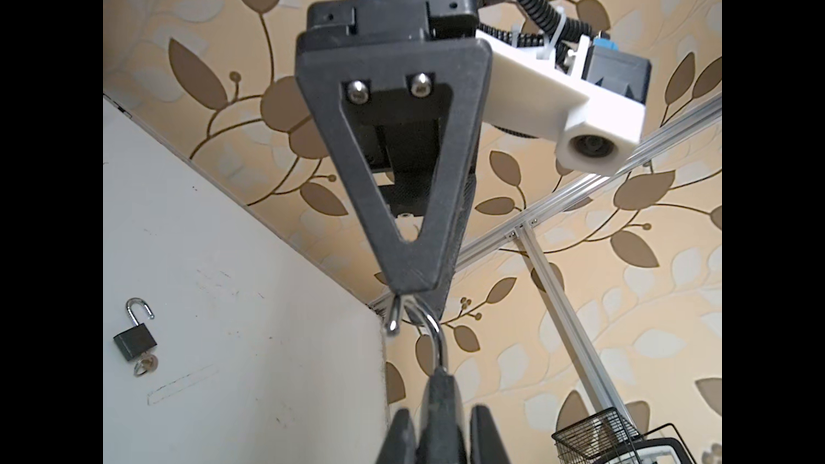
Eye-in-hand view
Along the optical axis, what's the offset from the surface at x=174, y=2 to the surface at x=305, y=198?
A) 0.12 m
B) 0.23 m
B
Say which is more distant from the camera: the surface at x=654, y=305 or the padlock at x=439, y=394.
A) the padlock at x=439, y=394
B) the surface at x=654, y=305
B
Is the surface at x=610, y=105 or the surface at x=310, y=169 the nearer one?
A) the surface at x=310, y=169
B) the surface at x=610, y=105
B
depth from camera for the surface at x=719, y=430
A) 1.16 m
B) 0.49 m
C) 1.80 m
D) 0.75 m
B
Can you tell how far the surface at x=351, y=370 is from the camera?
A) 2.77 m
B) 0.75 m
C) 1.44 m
B
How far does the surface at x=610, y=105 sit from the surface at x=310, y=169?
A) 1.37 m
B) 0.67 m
B
